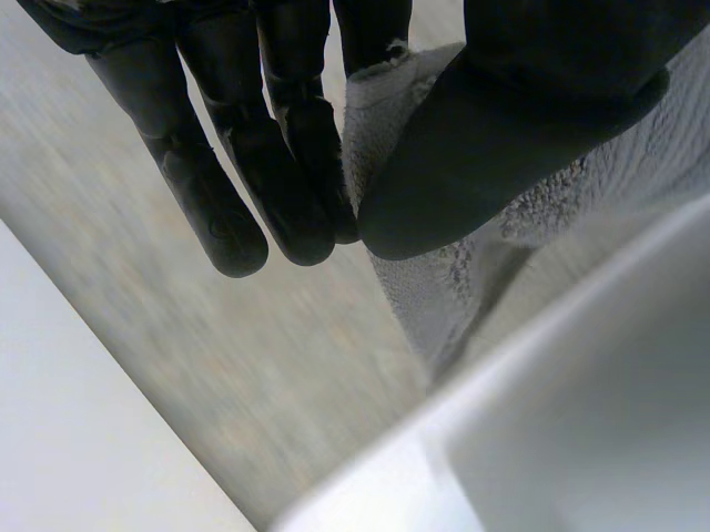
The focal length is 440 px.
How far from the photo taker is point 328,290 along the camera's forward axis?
1.927 ft

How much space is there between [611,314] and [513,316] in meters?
0.13

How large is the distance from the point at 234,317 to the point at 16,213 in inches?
12.34

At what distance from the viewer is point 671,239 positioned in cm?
54.4

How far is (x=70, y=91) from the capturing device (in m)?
0.56

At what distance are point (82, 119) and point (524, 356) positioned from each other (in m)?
0.64

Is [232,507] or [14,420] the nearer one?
[14,420]

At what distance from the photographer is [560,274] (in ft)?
1.96

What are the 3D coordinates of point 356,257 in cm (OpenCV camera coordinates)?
(0.1, -1.6, 58.7)

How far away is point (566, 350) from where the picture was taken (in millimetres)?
489

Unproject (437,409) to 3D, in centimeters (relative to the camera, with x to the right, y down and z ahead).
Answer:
(10.8, 18.5, 57.4)

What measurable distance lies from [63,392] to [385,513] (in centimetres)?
35.9

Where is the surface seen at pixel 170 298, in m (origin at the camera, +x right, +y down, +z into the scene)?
(-0.248, 0.039, 0.579)

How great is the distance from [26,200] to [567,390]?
0.69m

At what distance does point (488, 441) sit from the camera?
17.41 inches

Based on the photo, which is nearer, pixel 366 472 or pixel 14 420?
pixel 14 420

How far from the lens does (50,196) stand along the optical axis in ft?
1.85

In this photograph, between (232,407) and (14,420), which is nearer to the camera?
(14,420)

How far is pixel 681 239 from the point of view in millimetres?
527

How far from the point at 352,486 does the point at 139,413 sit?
28.0cm

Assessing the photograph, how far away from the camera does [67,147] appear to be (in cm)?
56.2
